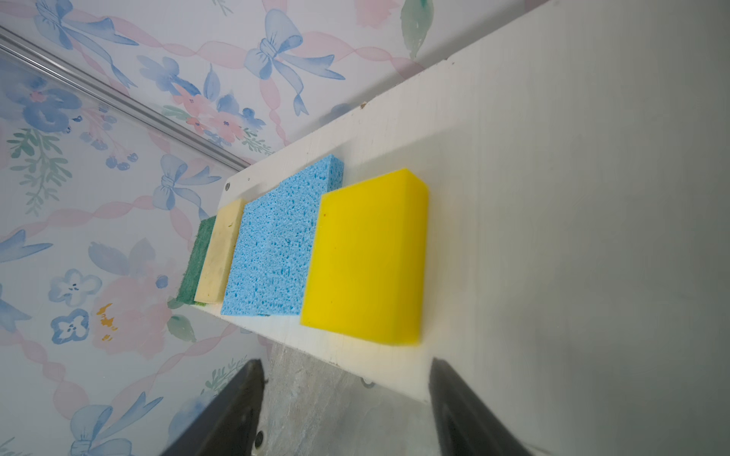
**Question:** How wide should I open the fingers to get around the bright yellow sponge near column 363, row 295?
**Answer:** 0.069 metres

